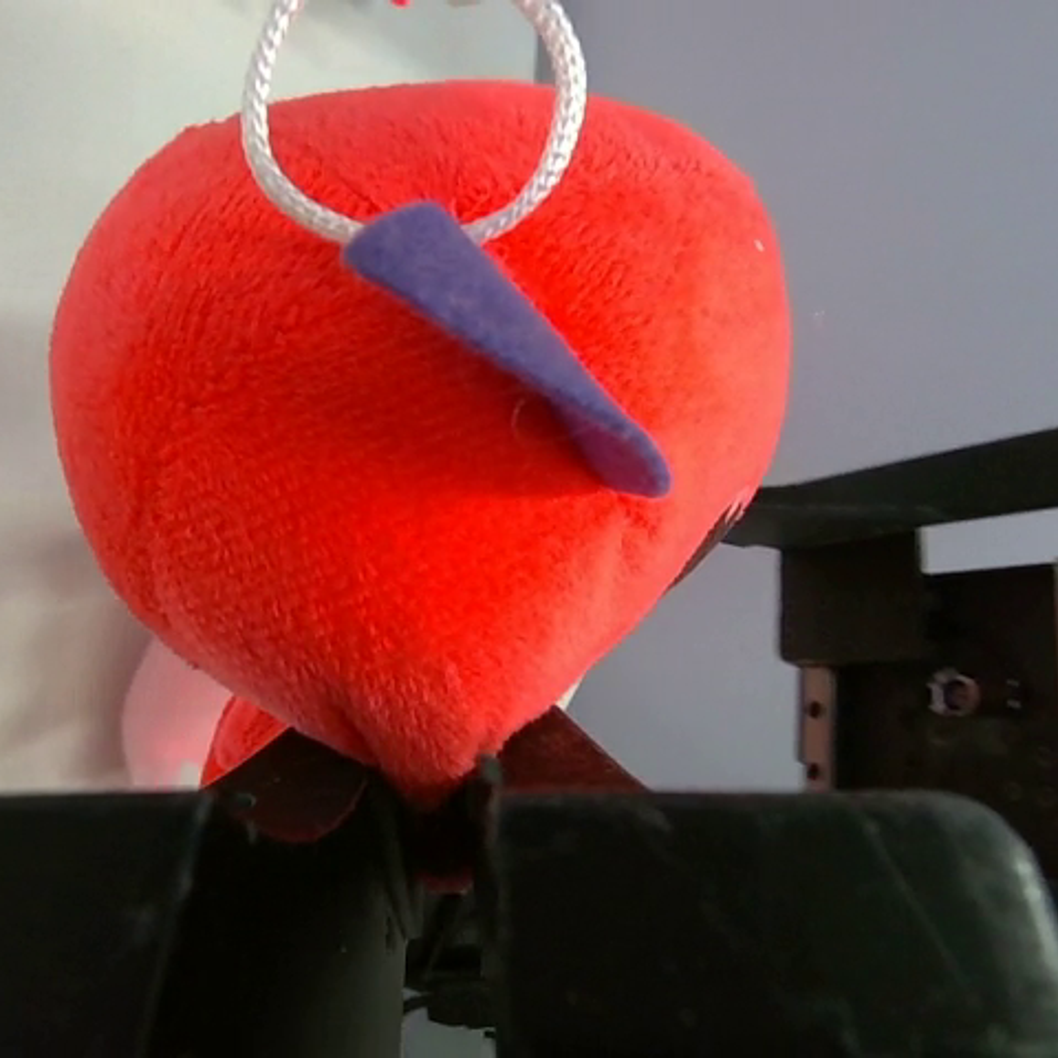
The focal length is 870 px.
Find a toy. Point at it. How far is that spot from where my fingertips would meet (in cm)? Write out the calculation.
Where the fingertips would meet: at (452, 635), depth: about 14.9 cm
Toy: at (395, 474), depth: about 8.8 cm
Forward = object depth - fingertip depth = 8.8 - 14.9 = -6.1 cm
Right of the fingertips: about -0.3 cm
Down from the fingertips: about -2.3 cm
Straight-line distance = sqrt(forward^2 + right^2 + down^2) = sqrt((-6.1)^2 + (-0.3)^2 + (-2.3)^2) = 6.5 cm
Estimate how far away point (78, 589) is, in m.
0.316
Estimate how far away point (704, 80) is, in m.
0.677
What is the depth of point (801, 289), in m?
0.667
